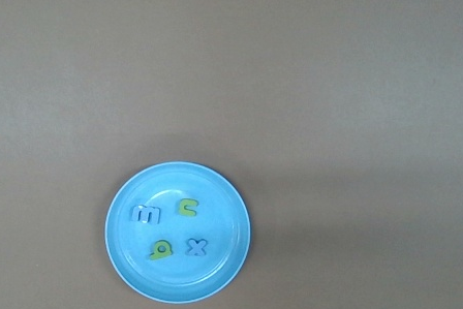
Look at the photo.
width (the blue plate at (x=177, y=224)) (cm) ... 20
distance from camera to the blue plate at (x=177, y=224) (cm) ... 57
